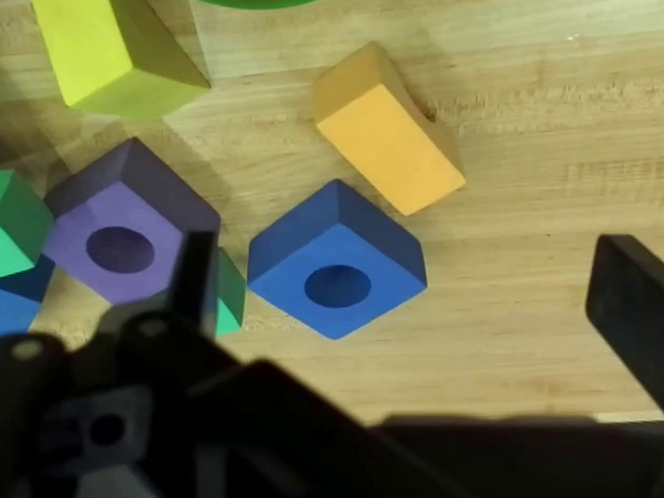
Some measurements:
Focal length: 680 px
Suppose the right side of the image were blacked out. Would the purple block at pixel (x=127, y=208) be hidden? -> no
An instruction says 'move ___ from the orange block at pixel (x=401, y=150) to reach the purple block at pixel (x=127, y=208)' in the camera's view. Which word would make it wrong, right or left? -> right
